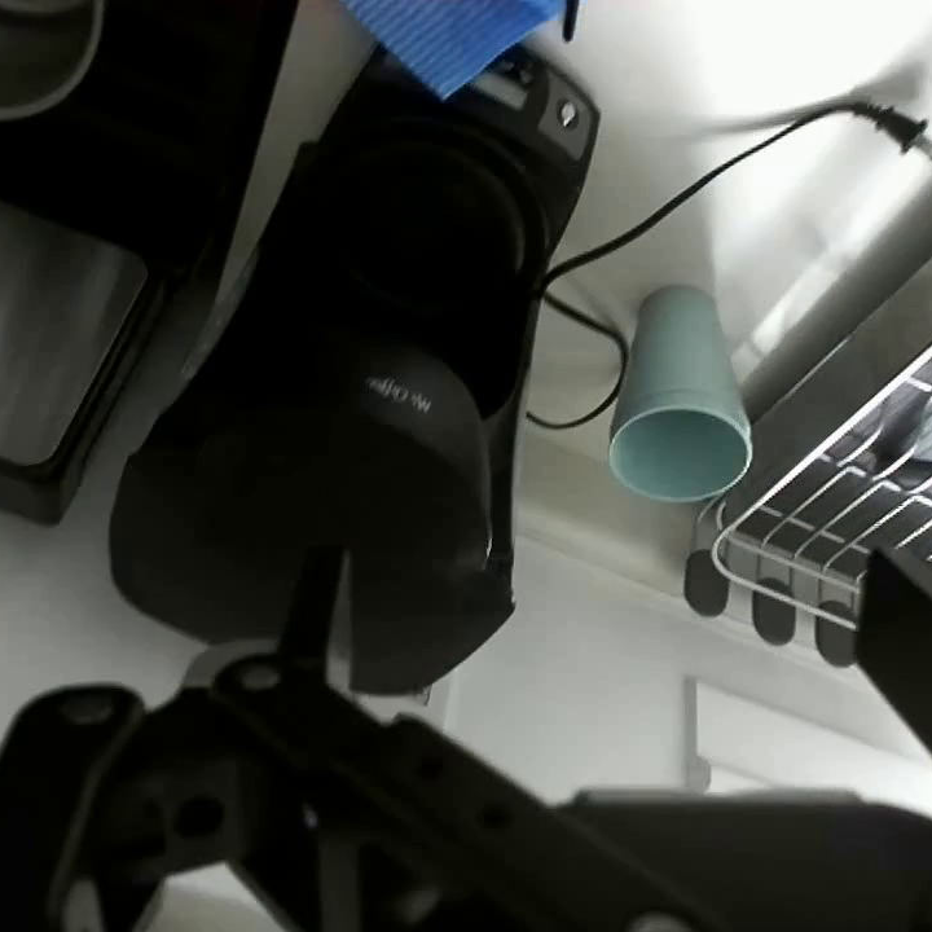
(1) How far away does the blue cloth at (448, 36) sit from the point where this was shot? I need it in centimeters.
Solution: around 53.5 centimeters
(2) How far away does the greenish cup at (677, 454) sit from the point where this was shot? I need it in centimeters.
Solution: around 63.5 centimeters
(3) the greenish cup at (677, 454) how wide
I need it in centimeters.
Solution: around 7.7 centimeters
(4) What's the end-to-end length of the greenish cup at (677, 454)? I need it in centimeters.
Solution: around 14.8 centimeters
